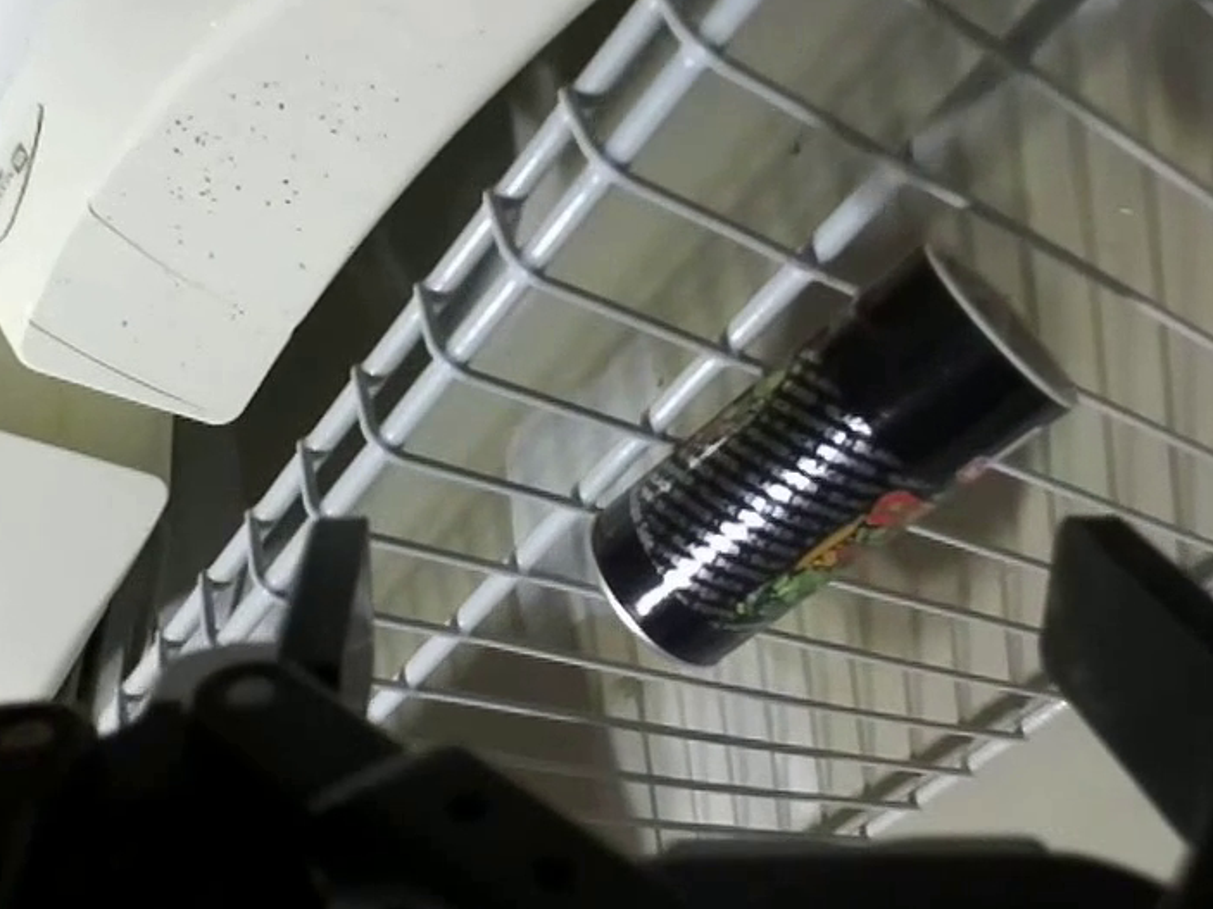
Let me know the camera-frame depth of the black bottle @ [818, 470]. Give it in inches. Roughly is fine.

Roughly 9 in from the viewpoint.

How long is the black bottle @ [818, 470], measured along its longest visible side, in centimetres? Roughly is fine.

About 9 cm.

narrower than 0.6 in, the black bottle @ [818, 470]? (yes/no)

No

